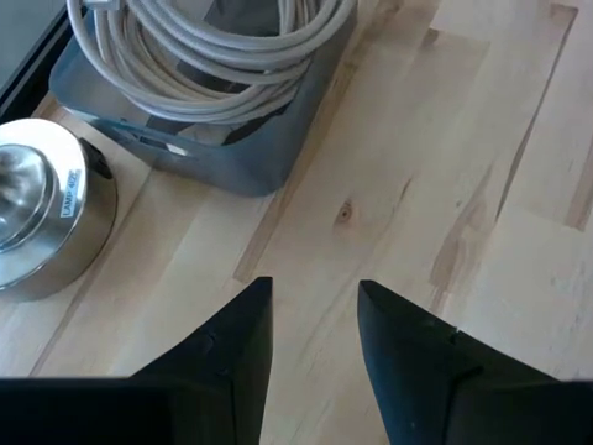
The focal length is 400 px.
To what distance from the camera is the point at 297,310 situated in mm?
246

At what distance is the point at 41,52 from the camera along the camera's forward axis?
1.122 ft

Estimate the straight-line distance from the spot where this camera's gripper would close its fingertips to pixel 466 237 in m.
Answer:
0.167

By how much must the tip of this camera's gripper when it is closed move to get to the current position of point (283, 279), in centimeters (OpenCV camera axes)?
(-1.4, 1.6, 14.4)

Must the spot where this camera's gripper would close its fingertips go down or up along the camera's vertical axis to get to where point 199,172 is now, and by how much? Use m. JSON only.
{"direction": "up", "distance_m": 0.053}

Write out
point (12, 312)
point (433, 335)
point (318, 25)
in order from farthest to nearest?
point (12, 312) > point (318, 25) > point (433, 335)

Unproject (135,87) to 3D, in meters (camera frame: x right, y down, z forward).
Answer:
(-0.092, -0.077, 0.224)

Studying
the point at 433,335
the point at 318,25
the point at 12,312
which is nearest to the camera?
the point at 433,335

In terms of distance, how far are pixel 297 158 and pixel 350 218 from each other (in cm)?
5.7

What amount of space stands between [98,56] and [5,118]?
0.160 metres

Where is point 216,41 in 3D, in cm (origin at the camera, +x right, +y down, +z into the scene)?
(-4.3, -9.6, 21.0)

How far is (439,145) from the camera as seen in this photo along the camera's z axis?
26.8 centimetres

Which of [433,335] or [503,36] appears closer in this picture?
[433,335]

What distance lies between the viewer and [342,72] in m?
0.300

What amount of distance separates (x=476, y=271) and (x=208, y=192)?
0.596ft

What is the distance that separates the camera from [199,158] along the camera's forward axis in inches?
9.09

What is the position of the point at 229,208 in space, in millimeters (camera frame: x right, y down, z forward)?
(-47, -10, 277)

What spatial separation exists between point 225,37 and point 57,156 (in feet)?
0.488

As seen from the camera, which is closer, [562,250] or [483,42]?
[562,250]

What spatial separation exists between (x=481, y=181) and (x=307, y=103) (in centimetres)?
12.1

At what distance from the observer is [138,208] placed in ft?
0.945

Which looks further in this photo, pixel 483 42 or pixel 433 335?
pixel 483 42

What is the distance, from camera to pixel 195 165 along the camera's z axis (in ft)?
0.808

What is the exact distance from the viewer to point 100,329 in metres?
0.260

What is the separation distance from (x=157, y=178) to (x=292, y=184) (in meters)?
0.103

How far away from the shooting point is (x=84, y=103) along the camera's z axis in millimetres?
248

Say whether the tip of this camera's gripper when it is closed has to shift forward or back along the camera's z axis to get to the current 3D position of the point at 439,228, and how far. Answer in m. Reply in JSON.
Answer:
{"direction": "forward", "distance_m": 0.140}
